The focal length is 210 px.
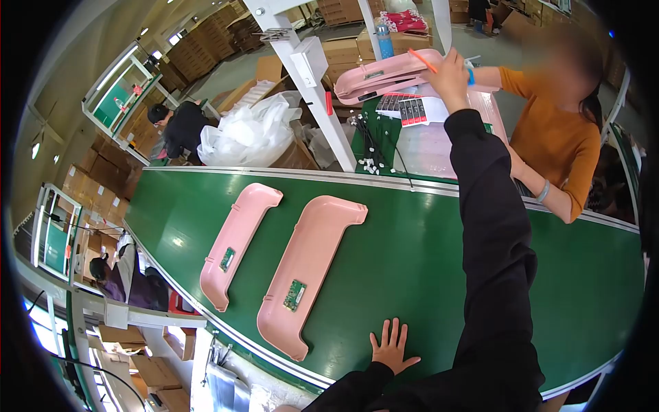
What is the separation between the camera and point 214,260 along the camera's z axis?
0.706 metres

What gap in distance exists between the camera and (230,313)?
601 mm

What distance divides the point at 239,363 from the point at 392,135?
970 millimetres

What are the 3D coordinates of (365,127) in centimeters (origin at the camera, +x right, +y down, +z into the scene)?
(11.4, -28.8, 75.5)

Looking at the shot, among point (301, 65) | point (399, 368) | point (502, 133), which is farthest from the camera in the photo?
point (502, 133)

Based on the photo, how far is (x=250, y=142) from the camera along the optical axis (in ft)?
4.084

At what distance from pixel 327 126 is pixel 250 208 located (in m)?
0.434

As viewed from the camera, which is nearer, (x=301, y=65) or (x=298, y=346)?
(x=301, y=65)

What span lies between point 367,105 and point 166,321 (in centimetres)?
115.0

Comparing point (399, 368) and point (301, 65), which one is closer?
point (301, 65)

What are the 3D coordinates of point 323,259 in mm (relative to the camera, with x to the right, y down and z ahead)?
(-35, 162, 597)

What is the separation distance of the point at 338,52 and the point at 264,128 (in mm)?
999

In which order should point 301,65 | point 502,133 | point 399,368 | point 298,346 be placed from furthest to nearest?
point 502,133, point 298,346, point 399,368, point 301,65

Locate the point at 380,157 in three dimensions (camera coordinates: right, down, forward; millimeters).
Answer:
(153, -157, 691)

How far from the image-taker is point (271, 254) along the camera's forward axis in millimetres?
653

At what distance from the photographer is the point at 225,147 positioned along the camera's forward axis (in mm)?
1216

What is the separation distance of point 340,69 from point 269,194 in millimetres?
1604

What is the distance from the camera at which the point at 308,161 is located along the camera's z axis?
1.441 metres

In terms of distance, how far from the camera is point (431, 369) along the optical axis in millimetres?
361

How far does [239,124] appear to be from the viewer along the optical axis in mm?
1169

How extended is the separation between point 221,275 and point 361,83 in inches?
38.51

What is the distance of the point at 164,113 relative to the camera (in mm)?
1180
